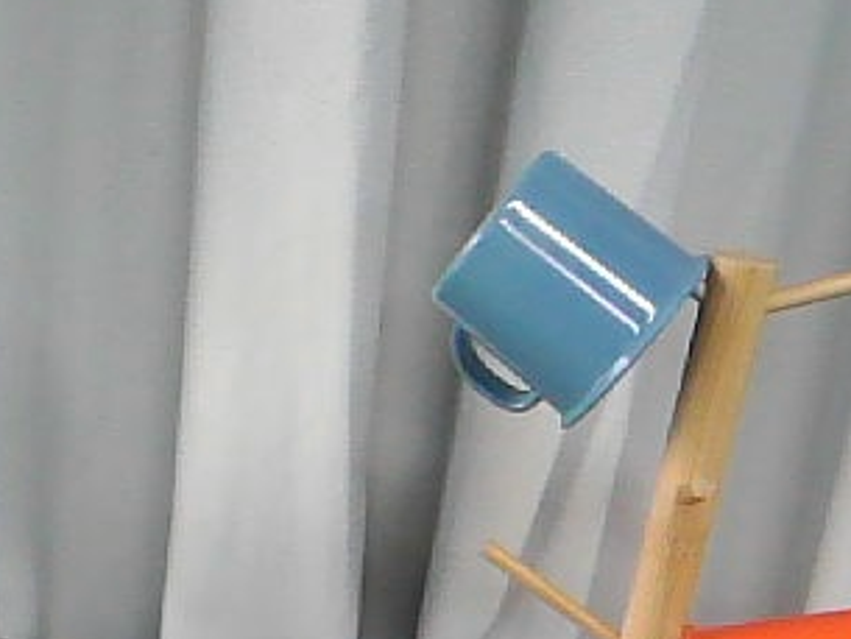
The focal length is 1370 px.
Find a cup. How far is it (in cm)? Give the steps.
Location: (565, 286)
Edges: (474, 233), (635, 359)
Apparent size = √((635 − 474)² + (359 − 233)²) = 204 px
True size ≈ 6.6 cm
Depth = focal length × true size ÷ apparent size = 1370 × 6.6 ÷ 204 = 44.3 cm
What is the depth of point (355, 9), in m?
0.551
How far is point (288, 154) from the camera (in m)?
0.592
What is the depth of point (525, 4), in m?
0.580
